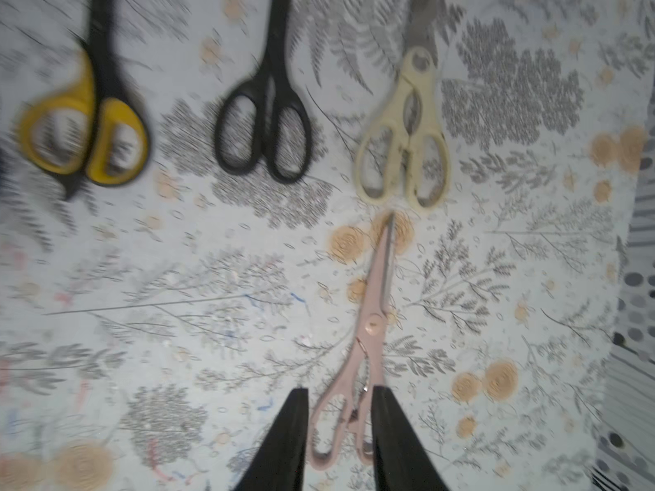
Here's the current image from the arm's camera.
### quick q: the spot at pixel (503, 425) farther from cam than the spot at pixel (192, 414)? (Y/N)
Y.

### Tell me which of the spot at pixel (184, 235) and the spot at pixel (585, 369) is more distant from the lens.
The spot at pixel (585, 369).

### What distance is the spot at pixel (35, 367) from the camera at, in centimeters? No need to be exact. Say it as you would aloud.
Twenty centimetres.

### i need the depth for the spot at pixel (643, 342)
(in centimeters) No need to be exact. Say it as you would aloud.
Thirty-one centimetres.

### What's the camera depth reading for the spot at pixel (521, 63), in centimeters? No need to be exact. Say it as you would aloud.
Twenty-five centimetres.

### For the log: distance between the spot at pixel (35, 367) and the spot at pixel (585, 369), in centimeters? No need to be exact. Say it as you would aloud.
Forty-nine centimetres.

### I'm wondering how far the spot at pixel (184, 235) is from the spot at pixel (521, 63). (in centimeters) No need to be exact. Say it as you would aloud.
Thirty-two centimetres.

